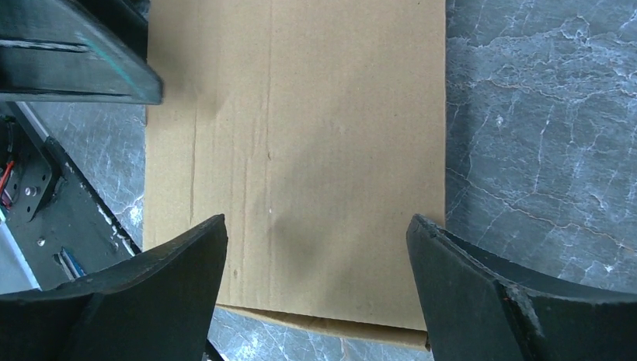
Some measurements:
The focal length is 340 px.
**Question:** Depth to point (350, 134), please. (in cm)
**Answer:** Estimated at 16.3 centimeters.

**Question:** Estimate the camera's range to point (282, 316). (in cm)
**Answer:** 17.4 centimeters, roughly.

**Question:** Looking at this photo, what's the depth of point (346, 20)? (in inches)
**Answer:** Maybe 6.6 inches.

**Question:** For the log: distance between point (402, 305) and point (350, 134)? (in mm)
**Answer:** Estimated: 83 millimeters.

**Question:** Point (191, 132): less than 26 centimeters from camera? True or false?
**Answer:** True.

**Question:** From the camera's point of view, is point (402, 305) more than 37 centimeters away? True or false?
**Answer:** False.

